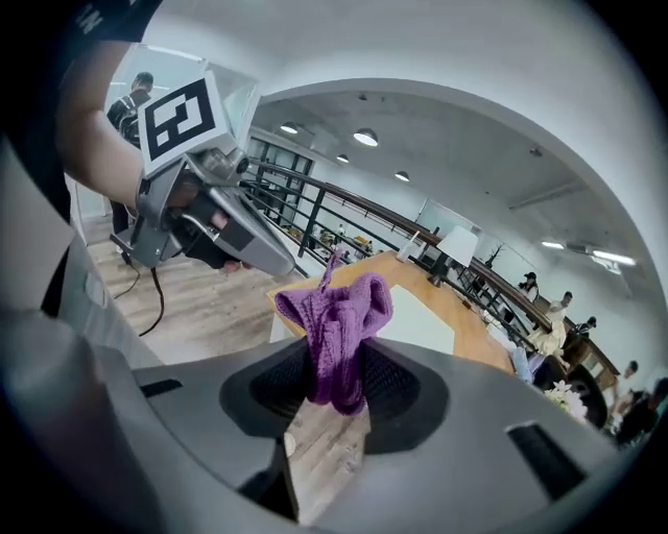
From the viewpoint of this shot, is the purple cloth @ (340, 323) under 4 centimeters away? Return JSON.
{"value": false}
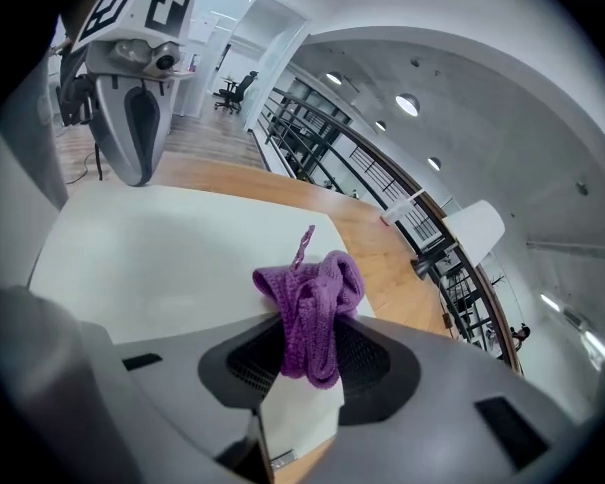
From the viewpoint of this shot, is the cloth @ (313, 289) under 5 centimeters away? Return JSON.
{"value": false}
